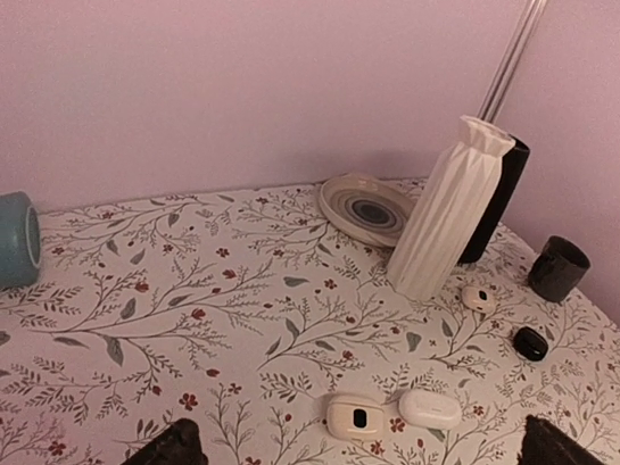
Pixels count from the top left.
how wide the white vase at pixel [461, 185] is (mm)? Leave out the unit.
75
what is distance between the plate at pixel [360, 205] and the white vase at pixel [461, 185]
Give it in mm. Leave out the unit.
261
Before I go further, how long is the white vase at pixel [461, 185] (mm)? Leave out the unit.
244
Which is closer: the white vase at pixel [461, 185], the plate at pixel [360, 205]?
white vase
